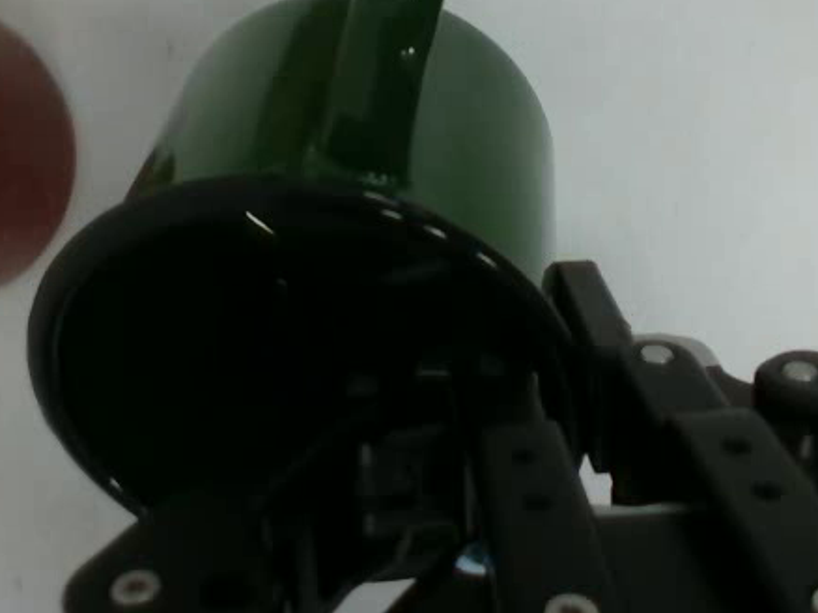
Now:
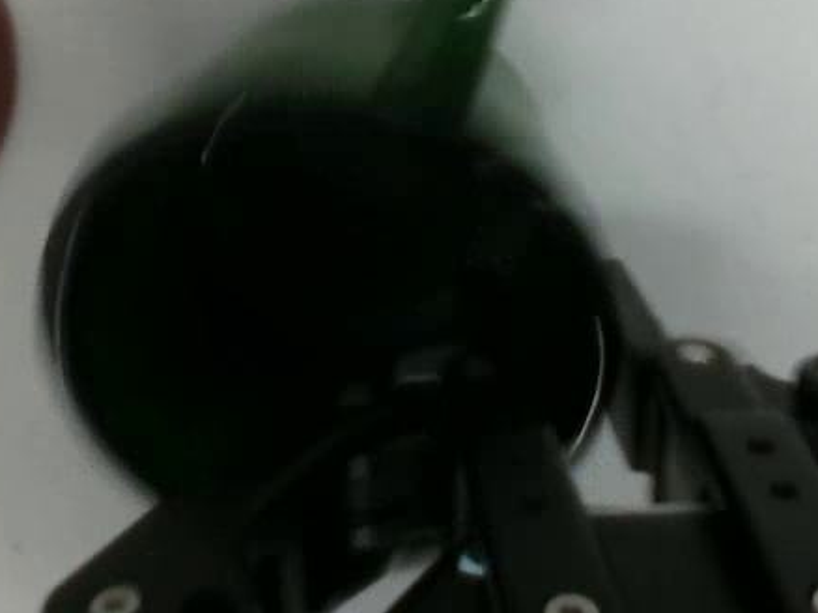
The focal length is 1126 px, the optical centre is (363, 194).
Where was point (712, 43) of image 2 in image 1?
[622, 204]
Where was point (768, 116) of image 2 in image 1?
[662, 263]
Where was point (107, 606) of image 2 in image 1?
on the gripper
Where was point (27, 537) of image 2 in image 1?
[27, 575]
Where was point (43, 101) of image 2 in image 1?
[92, 205]
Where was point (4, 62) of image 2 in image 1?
[65, 171]
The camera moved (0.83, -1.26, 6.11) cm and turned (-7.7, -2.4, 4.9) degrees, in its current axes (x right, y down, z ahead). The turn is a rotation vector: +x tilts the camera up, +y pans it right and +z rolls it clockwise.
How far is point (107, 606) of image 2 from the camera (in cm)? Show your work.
Match in image 1: it moves with the camera, so can't triangulate
Estimated depth ~ 10.8 cm
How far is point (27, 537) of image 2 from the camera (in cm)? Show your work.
Match in image 1: (27, 575)
Lens distortion: small
Without the rotation = (27, 575) rotated by (7.7, 2.4, -4.9) degrees = (115, 433)
Parallax in y = 433 - 537 = -104 px
Pixels from centre = 433 - 194 = 239 px
Depth = (focal length * move down - pixels from centre * move ahead) / parallax = (1126 * (-1.26) - 239 * 6.11) / (-104) = (-1418.76 - 1460.29) / (-104) = -2879.05 / (-104) = 27.7 cm
